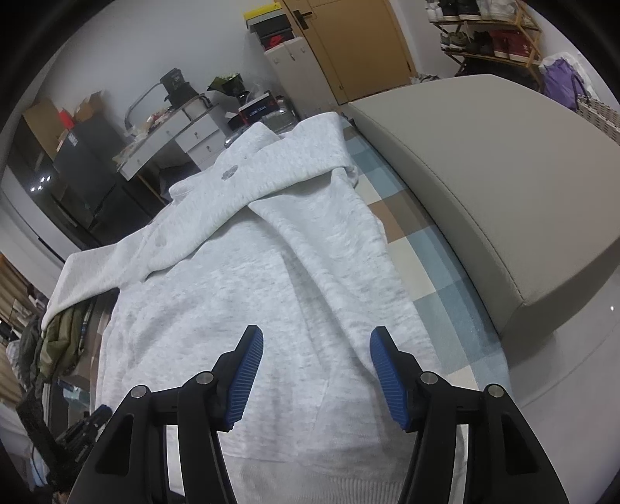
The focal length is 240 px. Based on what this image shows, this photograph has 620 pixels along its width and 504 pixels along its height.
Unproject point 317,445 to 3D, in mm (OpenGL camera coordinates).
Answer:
(0, -111, -121)

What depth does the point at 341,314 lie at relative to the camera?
0.148 meters

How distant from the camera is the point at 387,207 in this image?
9.04 inches

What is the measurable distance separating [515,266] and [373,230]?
11.2 centimetres

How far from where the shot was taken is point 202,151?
1.445m

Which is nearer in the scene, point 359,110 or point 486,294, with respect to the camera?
point 486,294

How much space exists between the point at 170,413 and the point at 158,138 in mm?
1890

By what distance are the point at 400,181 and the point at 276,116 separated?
1274 millimetres

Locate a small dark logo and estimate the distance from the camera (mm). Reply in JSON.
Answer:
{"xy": [229, 173], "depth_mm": 380}

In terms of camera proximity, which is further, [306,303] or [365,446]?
[306,303]

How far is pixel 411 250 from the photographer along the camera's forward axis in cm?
18.9

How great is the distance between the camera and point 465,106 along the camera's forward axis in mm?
206

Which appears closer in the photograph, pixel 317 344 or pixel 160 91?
pixel 317 344

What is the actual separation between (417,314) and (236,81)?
192.5 cm

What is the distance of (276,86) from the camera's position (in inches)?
50.34

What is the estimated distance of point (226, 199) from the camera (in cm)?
30.9

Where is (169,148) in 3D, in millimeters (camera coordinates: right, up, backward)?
(-1317, 1069, -1635)

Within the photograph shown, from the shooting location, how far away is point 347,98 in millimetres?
1674

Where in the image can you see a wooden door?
(360, 47)
